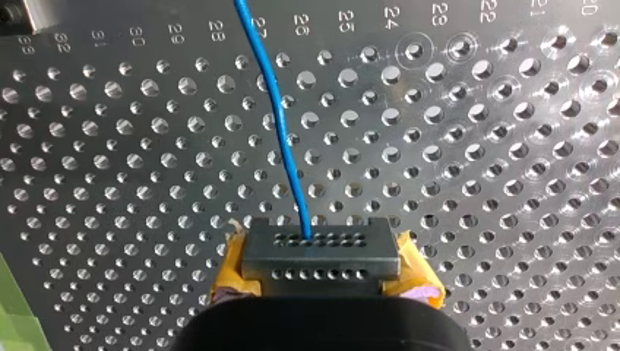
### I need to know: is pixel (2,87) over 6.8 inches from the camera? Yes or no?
Yes.

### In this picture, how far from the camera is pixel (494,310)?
About 10.4 inches.

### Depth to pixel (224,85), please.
About 8.5 inches.

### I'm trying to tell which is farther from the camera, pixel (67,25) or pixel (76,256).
Pixel (76,256).

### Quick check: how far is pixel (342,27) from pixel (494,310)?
About 7.3 inches.

